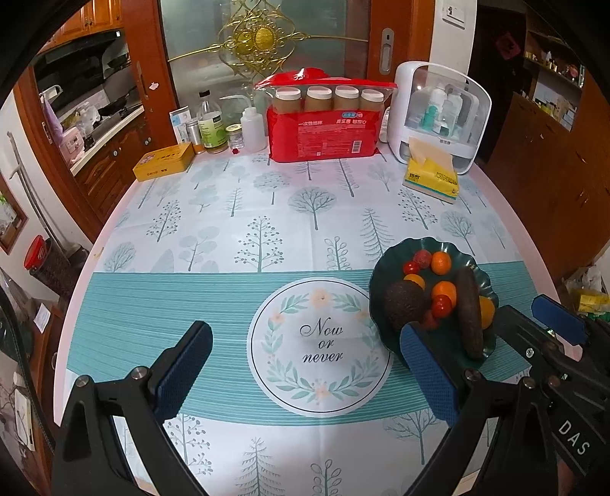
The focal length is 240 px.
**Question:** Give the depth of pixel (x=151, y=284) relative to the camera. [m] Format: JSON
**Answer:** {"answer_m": 0.35}

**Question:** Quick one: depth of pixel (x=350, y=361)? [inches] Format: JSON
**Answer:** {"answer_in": 11}

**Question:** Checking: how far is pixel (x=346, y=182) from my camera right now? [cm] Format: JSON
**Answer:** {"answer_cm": 50}

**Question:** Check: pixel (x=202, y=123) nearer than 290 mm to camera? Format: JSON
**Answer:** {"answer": false}

